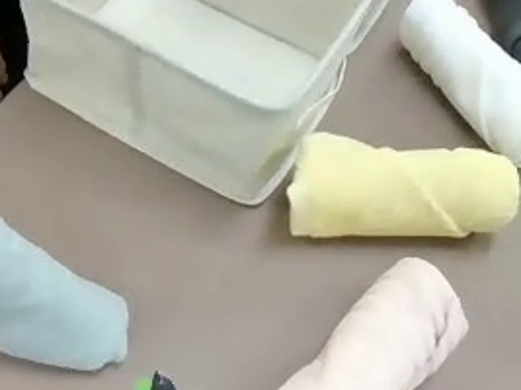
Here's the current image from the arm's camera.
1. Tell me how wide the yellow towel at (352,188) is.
7.6 cm
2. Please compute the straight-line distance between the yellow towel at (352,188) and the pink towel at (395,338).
13.9 cm
